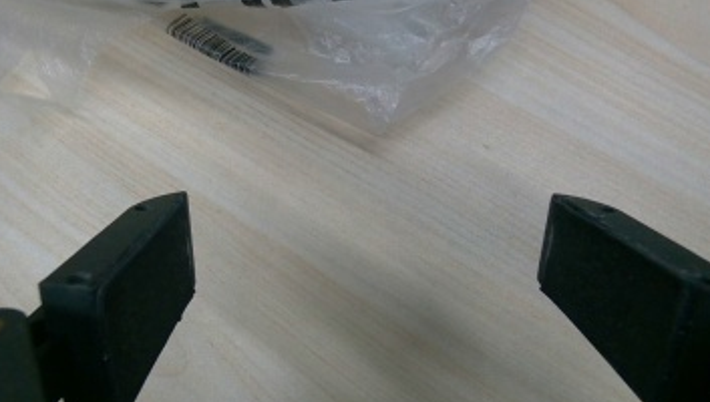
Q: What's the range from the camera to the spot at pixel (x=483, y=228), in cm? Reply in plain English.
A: Relative to the camera, the spot at pixel (x=483, y=228) sits at a depth of 14 cm.
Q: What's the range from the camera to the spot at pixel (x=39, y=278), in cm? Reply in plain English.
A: Relative to the camera, the spot at pixel (x=39, y=278) sits at a depth of 14 cm.
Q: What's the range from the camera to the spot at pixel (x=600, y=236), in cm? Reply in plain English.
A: Relative to the camera, the spot at pixel (x=600, y=236) sits at a depth of 8 cm.
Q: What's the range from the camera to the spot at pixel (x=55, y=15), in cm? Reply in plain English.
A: Relative to the camera, the spot at pixel (x=55, y=15) sits at a depth of 16 cm.
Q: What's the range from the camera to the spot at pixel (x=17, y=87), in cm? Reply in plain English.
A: Relative to the camera, the spot at pixel (x=17, y=87) sits at a depth of 15 cm.
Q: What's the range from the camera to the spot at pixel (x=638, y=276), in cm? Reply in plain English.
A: Relative to the camera, the spot at pixel (x=638, y=276) sits at a depth of 7 cm.
